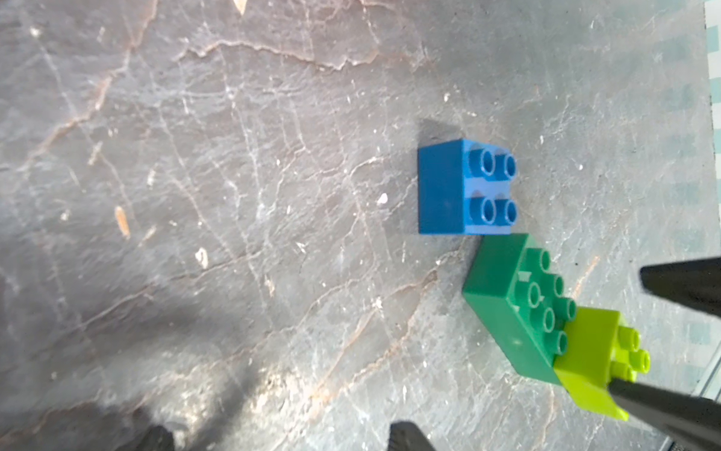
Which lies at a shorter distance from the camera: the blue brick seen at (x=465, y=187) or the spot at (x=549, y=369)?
blue brick seen at (x=465, y=187)

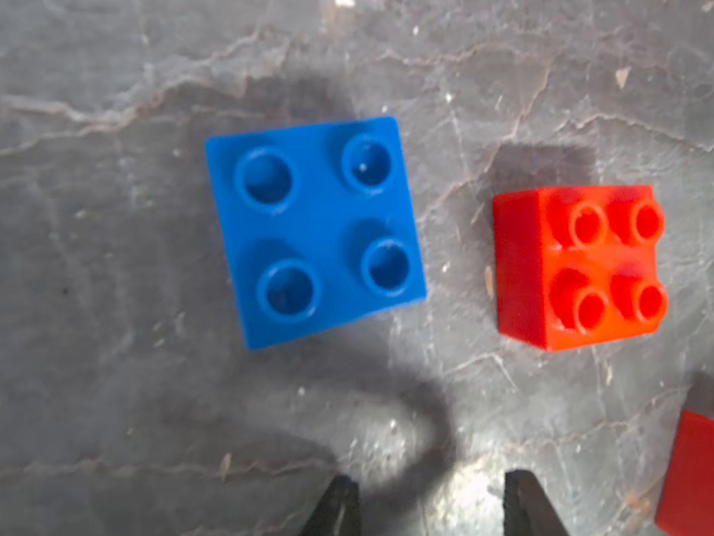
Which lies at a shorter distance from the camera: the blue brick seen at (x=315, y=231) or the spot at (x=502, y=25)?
blue brick seen at (x=315, y=231)

